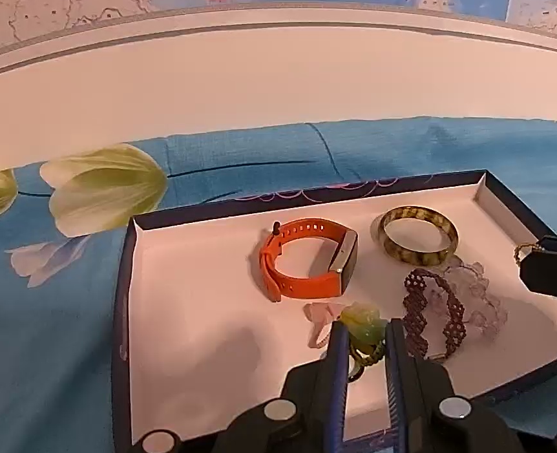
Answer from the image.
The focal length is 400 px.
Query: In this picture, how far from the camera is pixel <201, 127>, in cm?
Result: 35.0 centimeters
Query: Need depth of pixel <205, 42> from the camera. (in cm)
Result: 30.7 centimeters
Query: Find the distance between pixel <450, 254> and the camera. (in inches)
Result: 10.6 inches
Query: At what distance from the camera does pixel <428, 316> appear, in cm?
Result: 22.9 centimeters
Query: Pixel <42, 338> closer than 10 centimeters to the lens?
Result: no
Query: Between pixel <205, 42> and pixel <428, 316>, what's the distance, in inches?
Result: 10.8 inches
